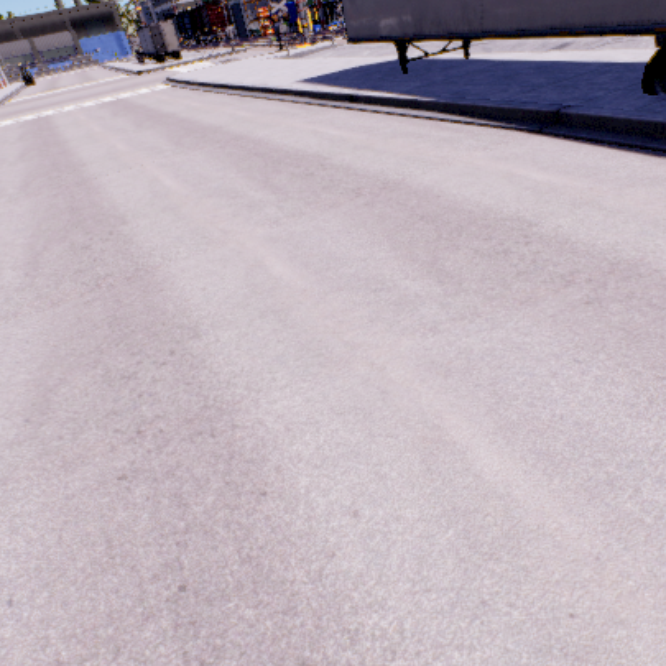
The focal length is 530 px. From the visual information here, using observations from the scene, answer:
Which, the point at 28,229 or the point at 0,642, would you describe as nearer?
the point at 0,642

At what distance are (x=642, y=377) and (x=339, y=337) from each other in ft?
7.52

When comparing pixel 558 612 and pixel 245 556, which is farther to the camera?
pixel 245 556

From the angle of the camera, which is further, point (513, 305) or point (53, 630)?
point (513, 305)

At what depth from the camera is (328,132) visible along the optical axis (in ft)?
38.9

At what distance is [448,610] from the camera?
7.78 feet

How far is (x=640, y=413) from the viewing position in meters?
3.12

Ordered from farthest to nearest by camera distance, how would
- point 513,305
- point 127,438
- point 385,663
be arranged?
point 513,305 → point 127,438 → point 385,663

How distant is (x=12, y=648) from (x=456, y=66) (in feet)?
53.7

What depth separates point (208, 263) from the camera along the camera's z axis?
21.4 feet

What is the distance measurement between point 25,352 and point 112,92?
34.6 metres

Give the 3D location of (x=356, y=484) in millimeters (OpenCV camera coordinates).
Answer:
(142, 895, 3113)

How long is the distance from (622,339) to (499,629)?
2381mm

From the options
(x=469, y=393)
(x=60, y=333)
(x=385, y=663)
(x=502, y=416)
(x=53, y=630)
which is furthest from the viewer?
(x=60, y=333)

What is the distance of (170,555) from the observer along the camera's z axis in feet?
9.71

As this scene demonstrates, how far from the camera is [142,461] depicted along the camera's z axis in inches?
145

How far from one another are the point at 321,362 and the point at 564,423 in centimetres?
189

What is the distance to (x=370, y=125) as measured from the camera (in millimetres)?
11612

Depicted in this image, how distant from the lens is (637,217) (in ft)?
17.6

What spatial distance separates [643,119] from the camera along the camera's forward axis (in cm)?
733

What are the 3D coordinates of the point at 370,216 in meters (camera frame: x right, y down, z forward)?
(0.51, -1.53, 6.86)

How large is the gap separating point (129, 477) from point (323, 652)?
185 centimetres

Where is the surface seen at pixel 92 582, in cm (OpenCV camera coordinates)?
(-129, 135, 291)
